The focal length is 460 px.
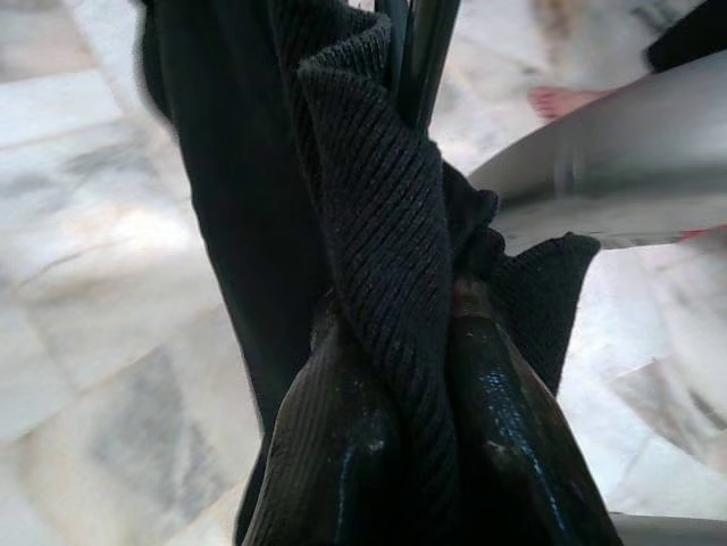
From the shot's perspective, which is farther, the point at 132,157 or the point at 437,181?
the point at 132,157

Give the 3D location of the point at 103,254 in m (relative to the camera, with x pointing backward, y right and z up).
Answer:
(-0.743, -0.428, 0.027)

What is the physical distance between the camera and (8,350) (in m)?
0.684

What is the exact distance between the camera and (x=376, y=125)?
64mm

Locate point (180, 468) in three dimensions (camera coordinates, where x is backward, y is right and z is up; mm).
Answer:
(-684, -280, -297)

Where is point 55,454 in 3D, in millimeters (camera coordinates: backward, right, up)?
(-660, -452, -268)

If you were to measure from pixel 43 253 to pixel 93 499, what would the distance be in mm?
387

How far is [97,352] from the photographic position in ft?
2.312

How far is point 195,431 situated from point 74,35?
76.0 centimetres

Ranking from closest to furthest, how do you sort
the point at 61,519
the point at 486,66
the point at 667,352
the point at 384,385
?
the point at 384,385, the point at 61,519, the point at 667,352, the point at 486,66

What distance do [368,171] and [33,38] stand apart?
1.072 meters

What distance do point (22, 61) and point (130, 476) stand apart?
0.750 m

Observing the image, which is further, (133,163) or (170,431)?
(133,163)

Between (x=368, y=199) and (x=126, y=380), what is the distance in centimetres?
75.8

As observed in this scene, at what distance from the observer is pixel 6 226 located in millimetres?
730

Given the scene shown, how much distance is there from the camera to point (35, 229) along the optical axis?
0.737 m

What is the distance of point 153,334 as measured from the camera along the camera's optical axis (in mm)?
725

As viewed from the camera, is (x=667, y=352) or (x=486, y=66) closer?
(x=667, y=352)

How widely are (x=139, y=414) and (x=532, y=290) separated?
740 mm

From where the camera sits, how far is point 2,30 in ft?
2.741

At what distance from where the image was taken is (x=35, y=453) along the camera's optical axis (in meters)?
0.657

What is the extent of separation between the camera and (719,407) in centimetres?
88.7

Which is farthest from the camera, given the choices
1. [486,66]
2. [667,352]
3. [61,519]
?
[486,66]
